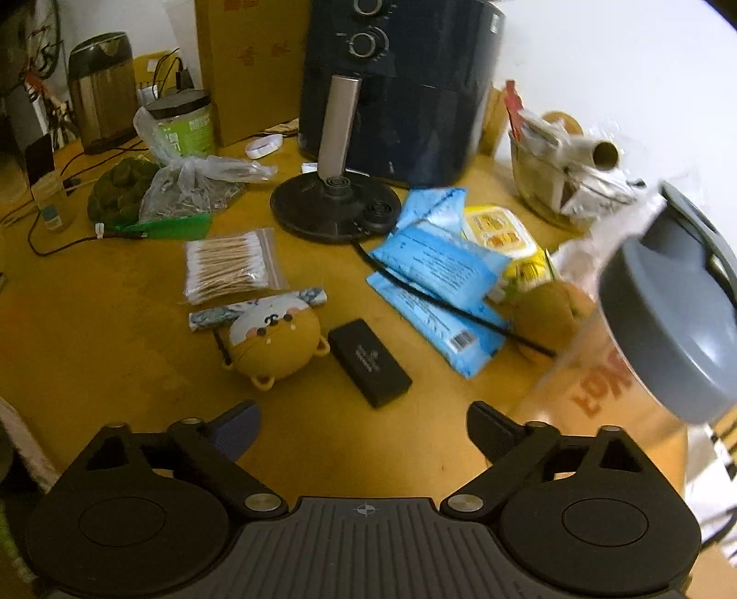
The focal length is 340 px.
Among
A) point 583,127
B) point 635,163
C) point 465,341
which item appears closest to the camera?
point 465,341

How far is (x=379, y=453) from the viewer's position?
228 mm

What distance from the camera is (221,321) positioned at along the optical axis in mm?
274

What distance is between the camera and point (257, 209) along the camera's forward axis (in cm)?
39.6

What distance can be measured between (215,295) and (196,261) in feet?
0.131

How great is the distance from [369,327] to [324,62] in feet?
1.160

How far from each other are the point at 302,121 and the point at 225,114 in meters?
0.139

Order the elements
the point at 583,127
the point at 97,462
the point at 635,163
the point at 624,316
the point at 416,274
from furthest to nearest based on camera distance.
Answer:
1. the point at 583,127
2. the point at 635,163
3. the point at 416,274
4. the point at 624,316
5. the point at 97,462

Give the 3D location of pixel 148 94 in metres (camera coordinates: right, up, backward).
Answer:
(-0.732, 0.765, -0.803)

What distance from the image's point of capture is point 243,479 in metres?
0.063

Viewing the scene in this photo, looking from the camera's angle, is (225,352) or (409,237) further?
(409,237)

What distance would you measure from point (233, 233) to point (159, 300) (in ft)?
0.332

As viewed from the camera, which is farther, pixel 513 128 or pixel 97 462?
pixel 513 128

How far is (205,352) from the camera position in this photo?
0.261 metres

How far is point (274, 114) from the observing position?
0.535 meters

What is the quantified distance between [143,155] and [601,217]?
0.756 metres

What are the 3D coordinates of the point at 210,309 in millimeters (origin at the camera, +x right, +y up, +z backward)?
(-133, 10, -277)

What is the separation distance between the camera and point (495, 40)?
12.30 inches

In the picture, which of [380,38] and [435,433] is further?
[380,38]

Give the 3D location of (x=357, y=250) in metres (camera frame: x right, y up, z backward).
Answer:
(-0.008, 0.074, -0.359)

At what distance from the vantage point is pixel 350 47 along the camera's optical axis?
0.310m

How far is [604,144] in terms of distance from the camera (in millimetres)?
253

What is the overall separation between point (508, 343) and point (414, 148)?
10.83 inches
